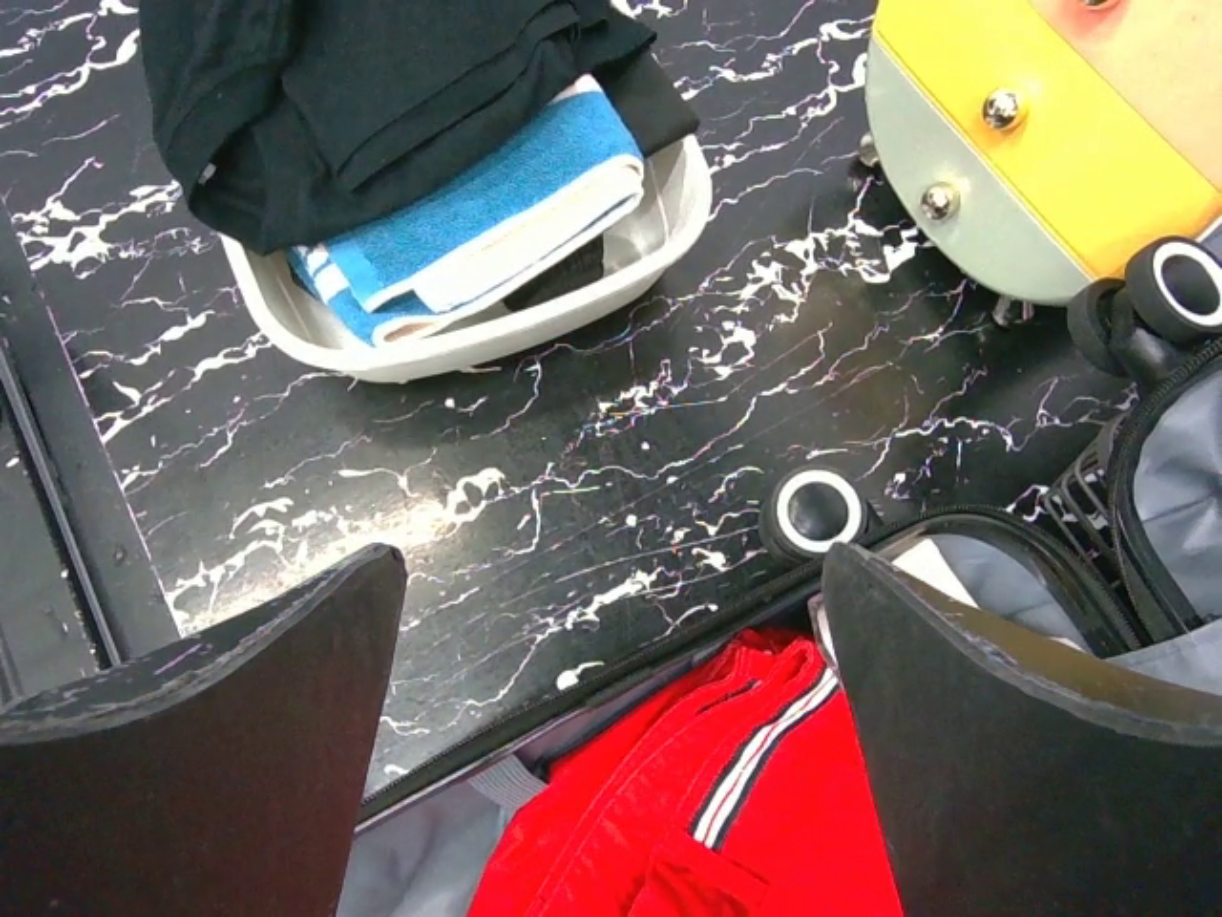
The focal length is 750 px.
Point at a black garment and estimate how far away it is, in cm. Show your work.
Position in the image: (638, 86)
Edges: (626, 64), (674, 142)
Size in the image = √((674 - 626)² + (142 - 64)²) = 92 px
Physical size ≈ 5.6 cm
Depth = focal length · physical size / size in the image = 750 · 5.6 / 92 = 45.7 cm
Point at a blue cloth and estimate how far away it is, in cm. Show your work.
Position in the image: (579, 132)
Edges: (330, 305), (629, 136)
Size in the image = √((629 - 330)² + (305 - 136)²) = 343 px
Physical size ≈ 18.4 cm
Depth = focal length · physical size / size in the image = 750 · 18.4 / 343 = 40.2 cm
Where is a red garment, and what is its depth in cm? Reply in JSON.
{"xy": [718, 803], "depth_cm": 35.6}
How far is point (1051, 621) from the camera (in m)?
0.353
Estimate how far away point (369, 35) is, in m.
0.362
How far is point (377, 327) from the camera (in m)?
0.393
